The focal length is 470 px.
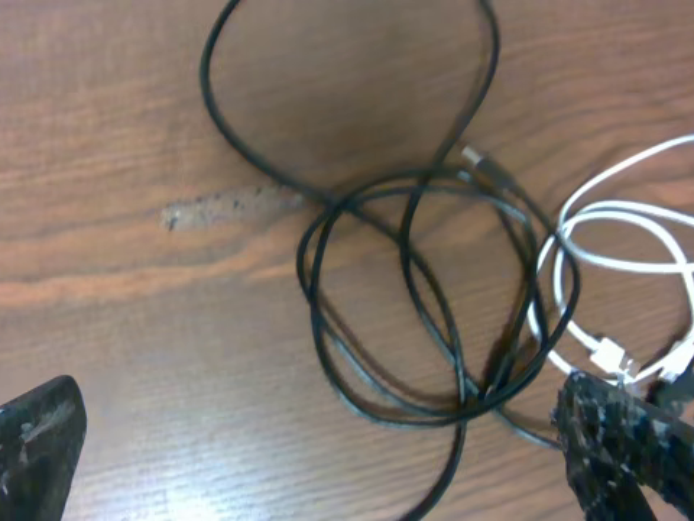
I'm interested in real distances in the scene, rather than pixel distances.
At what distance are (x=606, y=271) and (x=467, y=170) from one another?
0.10 meters

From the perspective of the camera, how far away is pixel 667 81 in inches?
12.40

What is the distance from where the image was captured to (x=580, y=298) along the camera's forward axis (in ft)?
0.93

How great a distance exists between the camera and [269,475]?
0.25 m

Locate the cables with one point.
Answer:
(534, 290)

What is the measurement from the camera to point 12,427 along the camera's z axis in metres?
0.07

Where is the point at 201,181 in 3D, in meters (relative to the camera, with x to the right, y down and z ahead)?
(-0.086, -0.046, 0.271)

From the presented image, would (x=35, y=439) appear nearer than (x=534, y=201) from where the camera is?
Yes

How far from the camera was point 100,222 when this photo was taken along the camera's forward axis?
26.0 centimetres

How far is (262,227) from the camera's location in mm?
270

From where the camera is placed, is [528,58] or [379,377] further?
[528,58]

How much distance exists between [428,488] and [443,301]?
0.332 feet

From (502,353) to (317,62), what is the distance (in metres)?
0.21

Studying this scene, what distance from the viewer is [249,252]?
267mm

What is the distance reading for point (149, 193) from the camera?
0.873 feet

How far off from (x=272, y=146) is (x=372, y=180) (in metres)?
0.06

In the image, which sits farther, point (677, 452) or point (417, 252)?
point (417, 252)

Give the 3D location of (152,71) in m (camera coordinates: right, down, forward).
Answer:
(-0.120, -0.116, 0.279)
